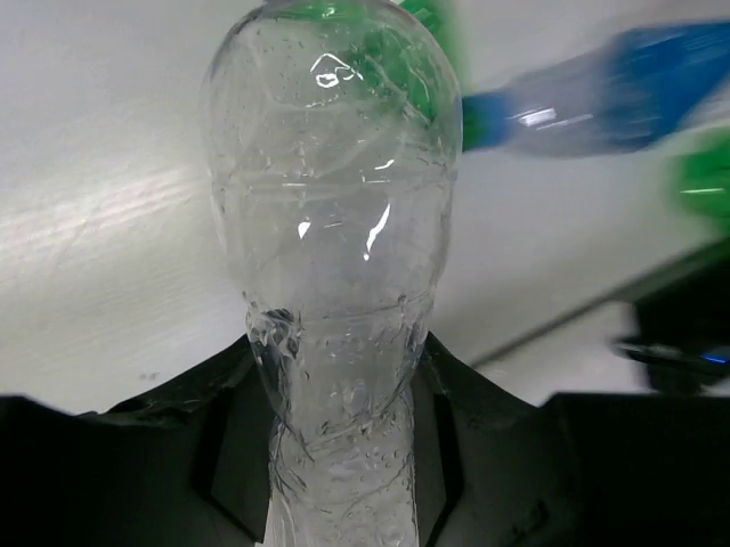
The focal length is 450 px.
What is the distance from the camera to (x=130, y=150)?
216mm

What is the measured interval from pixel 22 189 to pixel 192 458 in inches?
8.05

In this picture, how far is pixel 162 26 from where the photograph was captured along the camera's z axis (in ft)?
0.694

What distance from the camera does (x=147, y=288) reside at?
229mm

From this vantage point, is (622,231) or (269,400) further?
(622,231)

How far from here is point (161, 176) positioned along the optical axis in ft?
0.728

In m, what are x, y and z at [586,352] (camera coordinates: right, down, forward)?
(0.153, 0.052, 0.308)

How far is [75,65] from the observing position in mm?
205

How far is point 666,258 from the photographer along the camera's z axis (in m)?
0.318

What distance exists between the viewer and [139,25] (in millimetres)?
209

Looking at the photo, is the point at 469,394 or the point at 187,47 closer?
the point at 469,394

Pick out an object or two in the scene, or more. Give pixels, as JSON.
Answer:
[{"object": "clear crushed bottle", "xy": [330, 261]}]

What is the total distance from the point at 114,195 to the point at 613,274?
310mm

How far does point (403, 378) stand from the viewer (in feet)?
0.422

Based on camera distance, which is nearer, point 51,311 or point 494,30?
point 51,311

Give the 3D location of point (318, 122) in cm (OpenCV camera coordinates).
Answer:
(-1.6, -5.4, 15.5)

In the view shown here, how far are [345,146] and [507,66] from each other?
6.24 inches

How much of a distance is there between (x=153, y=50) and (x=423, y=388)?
8.11 inches
